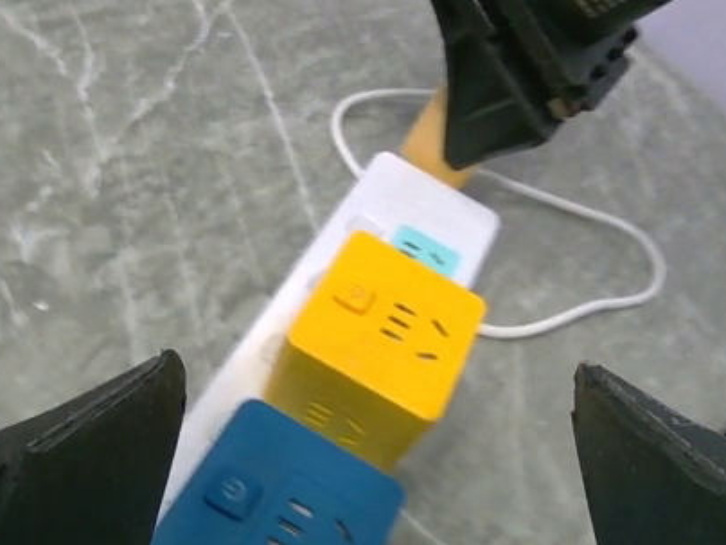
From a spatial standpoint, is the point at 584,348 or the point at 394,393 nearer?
the point at 394,393

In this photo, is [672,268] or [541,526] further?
[672,268]

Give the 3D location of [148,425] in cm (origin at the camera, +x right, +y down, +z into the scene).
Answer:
(-3.9, 2.8, 13.1)

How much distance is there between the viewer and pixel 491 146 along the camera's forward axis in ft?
1.134

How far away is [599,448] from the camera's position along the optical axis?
0.412 ft

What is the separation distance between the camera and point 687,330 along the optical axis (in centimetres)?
43.7

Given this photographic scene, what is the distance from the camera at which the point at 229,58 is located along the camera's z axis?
1.481 feet

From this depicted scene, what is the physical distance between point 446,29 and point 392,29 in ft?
0.759

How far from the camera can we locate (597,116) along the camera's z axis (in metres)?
0.554

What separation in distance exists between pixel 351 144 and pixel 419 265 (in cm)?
19.4

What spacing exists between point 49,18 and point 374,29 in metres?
0.219

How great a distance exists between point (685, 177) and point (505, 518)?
0.349 metres

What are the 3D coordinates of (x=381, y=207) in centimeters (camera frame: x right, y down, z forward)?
(1.0, -3.3, 36.3)

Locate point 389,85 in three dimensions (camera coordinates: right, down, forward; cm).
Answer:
(1.9, -12.9, 48.9)

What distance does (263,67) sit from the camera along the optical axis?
457mm

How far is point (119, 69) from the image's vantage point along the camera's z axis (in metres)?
0.415

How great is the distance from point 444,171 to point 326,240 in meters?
0.088

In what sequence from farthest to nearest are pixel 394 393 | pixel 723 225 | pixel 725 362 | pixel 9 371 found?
pixel 723 225
pixel 725 362
pixel 9 371
pixel 394 393

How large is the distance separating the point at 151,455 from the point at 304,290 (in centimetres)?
18.8

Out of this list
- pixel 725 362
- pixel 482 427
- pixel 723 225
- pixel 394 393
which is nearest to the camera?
pixel 394 393

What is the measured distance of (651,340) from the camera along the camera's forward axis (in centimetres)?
42.1

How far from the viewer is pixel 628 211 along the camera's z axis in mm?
491

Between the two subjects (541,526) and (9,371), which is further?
(541,526)
